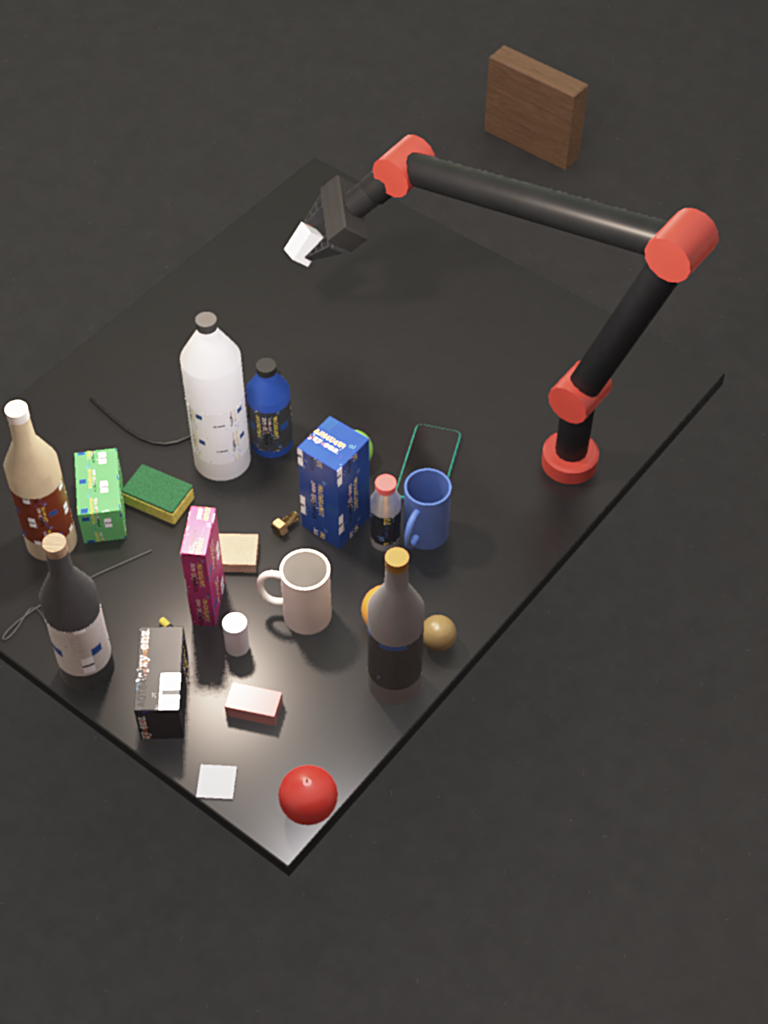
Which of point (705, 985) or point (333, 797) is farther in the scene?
point (705, 985)

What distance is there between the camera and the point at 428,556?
2379mm

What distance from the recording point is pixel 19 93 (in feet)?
13.928

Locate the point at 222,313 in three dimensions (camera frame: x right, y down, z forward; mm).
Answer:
(-274, -337, 2689)

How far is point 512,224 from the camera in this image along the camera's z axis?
12.924ft

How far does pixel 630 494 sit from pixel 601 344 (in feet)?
4.052

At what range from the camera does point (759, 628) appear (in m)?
3.208

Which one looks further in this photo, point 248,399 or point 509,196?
point 248,399

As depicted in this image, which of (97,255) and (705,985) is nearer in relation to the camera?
(705,985)

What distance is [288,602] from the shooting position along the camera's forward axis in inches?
88.37

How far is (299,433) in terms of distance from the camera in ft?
8.288

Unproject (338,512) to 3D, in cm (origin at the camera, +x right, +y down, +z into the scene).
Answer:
(-6.7, 0.1, 231.4)

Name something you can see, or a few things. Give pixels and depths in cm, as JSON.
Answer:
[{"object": "tile", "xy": [216, 782], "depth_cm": 214.3}, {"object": "bottle", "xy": [395, 634], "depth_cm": 207.9}]

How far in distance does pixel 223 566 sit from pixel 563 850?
96.3cm

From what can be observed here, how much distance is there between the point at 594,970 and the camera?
2769 millimetres

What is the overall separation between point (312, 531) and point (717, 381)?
727 mm

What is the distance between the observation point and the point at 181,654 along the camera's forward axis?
7.146 feet

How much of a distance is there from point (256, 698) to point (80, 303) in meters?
1.823
